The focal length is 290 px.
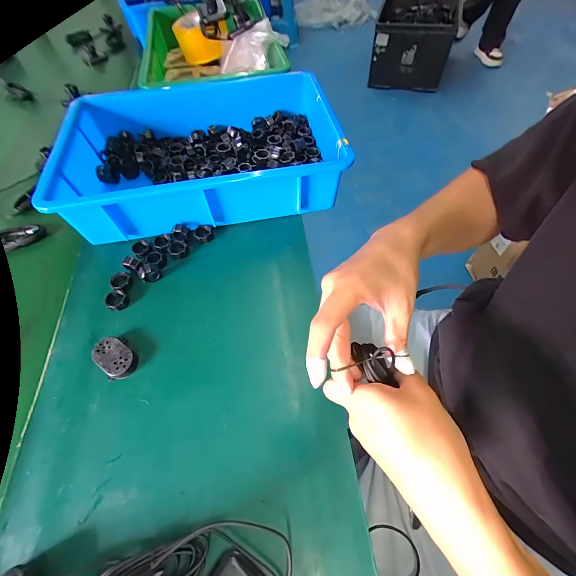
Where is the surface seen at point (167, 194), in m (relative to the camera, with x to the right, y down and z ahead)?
(-0.154, -0.120, 0.366)

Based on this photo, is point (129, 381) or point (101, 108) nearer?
point (129, 381)

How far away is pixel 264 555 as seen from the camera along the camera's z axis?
0.248 m

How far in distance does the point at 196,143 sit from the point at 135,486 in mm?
502

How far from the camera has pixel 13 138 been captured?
711mm

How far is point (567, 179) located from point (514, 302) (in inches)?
4.84

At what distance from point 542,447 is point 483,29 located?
2.713 meters

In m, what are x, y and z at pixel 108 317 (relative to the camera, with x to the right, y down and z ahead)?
(-0.232, 0.038, 0.369)

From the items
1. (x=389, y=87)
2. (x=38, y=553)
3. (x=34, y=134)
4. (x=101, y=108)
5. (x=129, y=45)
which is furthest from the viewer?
(x=389, y=87)

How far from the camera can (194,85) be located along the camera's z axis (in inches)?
19.24

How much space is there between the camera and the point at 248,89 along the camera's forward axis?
514 millimetres

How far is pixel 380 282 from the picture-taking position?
22.0cm

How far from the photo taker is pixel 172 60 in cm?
65.2

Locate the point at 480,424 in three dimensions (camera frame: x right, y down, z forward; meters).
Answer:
(0.218, 0.155, 0.325)

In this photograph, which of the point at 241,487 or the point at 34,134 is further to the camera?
the point at 34,134

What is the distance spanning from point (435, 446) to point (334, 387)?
0.085 metres

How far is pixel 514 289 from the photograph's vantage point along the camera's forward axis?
0.998 ft

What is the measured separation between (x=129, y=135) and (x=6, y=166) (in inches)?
18.82

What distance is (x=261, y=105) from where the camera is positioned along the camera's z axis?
1.795ft

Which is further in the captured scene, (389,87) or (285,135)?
(389,87)

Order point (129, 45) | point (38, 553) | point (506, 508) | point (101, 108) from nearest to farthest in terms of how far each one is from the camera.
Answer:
1. point (38, 553)
2. point (506, 508)
3. point (101, 108)
4. point (129, 45)

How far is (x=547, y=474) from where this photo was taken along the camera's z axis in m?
0.264

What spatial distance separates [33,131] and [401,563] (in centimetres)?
112.5
